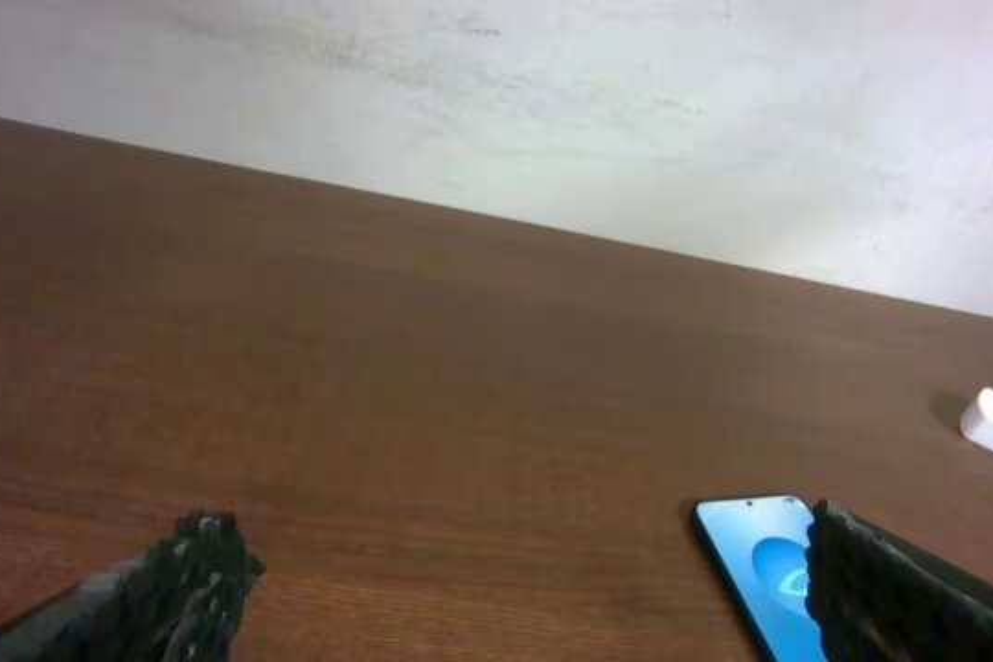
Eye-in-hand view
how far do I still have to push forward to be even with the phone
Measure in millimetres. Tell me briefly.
174mm in the pointing direction.
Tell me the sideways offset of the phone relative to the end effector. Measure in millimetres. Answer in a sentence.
It's 118mm to the right.
